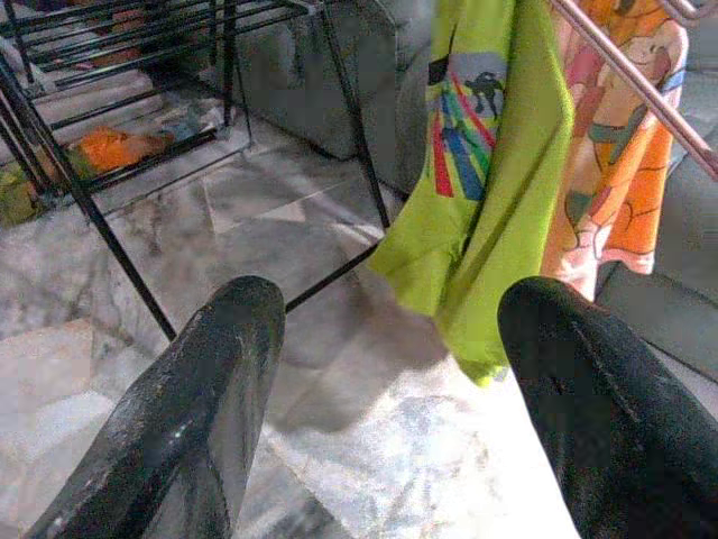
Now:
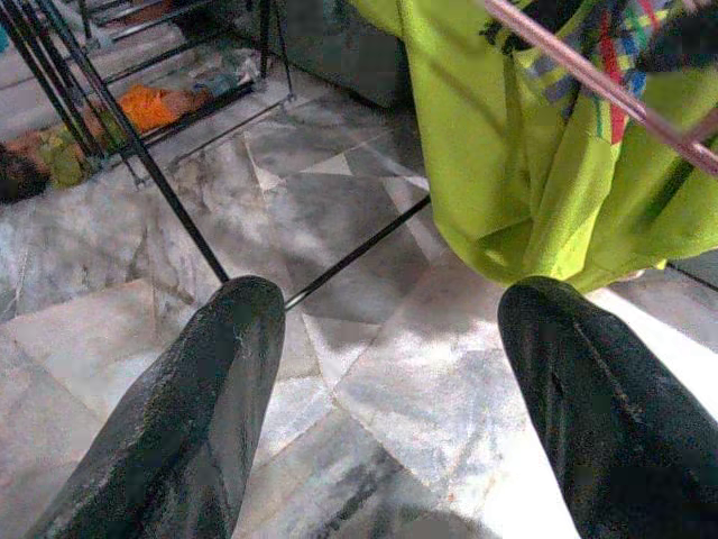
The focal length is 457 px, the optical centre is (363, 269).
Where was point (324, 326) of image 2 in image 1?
hidden
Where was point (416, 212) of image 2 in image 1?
[365, 258]
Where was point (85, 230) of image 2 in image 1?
[29, 267]
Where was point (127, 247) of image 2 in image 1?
[71, 286]
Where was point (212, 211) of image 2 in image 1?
[164, 252]
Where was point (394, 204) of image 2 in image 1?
[344, 251]
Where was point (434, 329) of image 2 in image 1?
[374, 375]
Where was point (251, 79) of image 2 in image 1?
[215, 127]
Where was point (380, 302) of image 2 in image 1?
[323, 347]
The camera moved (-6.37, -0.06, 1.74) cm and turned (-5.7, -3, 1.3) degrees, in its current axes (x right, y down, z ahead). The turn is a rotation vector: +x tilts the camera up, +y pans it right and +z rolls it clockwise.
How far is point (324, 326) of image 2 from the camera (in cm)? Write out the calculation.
Same point in image 1: hidden, so can't triangulate
Estimated depth ≈ 89.1 cm
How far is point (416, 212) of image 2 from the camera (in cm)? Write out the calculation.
Same point in image 1: (365, 258)
Lens distortion: small
With the camera's turn undone = (365, 258) rotated by (5.7, 3, -1.3) degrees = (388, 212)
Shift in x = 388 − 416 = -28 px
Pixels from centre = 388 − 363 = 25 px
Depth = (focal length × move right − pixels from centre × move ahead) ÷ shift = (457 × (-6.37) − 25 × 1.74) ÷ (-28) = (-2911.09 − 43.5) ÷ (-28) = -2954.59 ÷ (-28) = 105.5 cm
